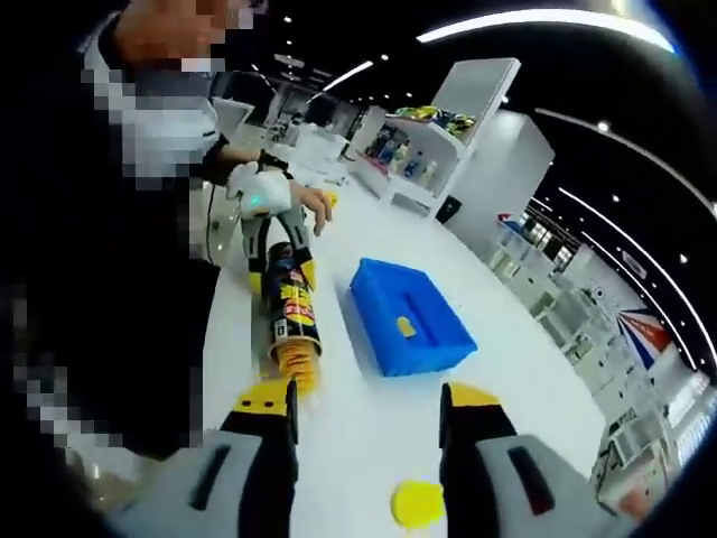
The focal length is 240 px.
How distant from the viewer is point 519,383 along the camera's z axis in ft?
1.484

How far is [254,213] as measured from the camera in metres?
0.274

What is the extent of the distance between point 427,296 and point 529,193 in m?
3.579

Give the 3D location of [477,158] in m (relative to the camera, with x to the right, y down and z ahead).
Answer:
(1.435, -1.489, 2.687)

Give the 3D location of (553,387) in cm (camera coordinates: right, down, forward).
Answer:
(56.6, 36.3, 49.6)

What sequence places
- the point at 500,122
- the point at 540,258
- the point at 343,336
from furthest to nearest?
the point at 500,122
the point at 540,258
the point at 343,336

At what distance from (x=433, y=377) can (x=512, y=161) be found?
10.448ft

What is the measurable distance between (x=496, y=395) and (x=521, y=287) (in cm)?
221.1

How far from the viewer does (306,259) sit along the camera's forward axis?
1.142 feet

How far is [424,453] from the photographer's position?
0.242 metres

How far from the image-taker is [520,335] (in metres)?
0.681

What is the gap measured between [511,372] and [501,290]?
0.588 metres

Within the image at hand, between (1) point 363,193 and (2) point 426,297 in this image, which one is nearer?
(2) point 426,297

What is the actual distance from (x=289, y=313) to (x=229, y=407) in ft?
0.460

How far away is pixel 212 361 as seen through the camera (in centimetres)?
22.7

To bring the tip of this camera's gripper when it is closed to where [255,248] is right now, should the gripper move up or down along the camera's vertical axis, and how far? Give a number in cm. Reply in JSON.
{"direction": "up", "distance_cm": 8.8}

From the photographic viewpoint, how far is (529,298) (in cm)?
204.7

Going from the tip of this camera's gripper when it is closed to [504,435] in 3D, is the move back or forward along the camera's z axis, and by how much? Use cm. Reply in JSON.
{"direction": "back", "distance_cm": 7.4}

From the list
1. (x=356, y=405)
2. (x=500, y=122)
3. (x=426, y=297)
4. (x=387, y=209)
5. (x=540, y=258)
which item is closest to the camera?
(x=356, y=405)

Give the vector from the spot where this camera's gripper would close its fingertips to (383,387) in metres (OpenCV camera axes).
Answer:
(0.008, 0.119, 0.191)

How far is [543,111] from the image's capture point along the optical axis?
6.364 ft

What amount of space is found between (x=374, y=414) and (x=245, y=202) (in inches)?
12.73

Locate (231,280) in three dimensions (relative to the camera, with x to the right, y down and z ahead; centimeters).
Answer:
(-23.5, 1.9, 35.0)

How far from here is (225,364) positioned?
0.770ft

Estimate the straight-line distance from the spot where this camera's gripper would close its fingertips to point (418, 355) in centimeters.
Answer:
19.3

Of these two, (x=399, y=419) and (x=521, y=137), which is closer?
(x=399, y=419)
